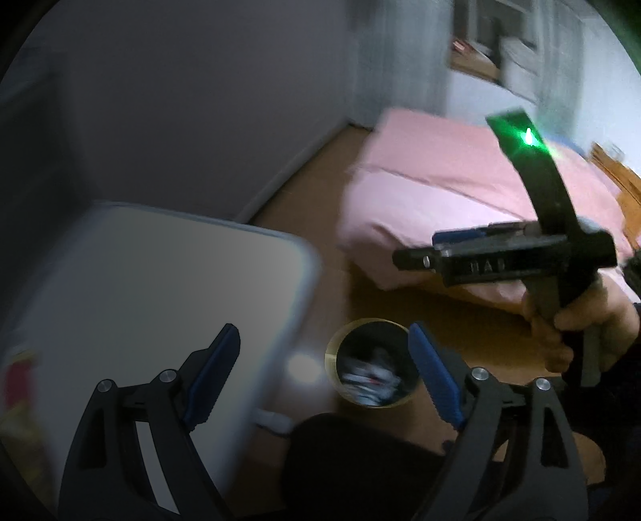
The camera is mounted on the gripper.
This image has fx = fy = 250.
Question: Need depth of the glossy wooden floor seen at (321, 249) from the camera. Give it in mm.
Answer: 1167

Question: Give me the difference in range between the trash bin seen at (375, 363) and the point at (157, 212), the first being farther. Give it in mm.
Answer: 418

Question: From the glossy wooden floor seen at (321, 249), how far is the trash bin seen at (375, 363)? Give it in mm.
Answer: 619

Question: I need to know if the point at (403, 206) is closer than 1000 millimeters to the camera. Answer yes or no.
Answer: Yes

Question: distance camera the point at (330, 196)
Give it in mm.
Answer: 1497

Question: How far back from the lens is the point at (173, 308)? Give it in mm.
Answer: 183

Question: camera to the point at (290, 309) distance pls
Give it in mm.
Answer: 187

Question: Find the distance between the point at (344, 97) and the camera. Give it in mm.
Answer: 2243

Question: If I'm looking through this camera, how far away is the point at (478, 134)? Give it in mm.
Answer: 1390

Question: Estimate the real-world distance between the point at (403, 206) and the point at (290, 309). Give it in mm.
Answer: 583

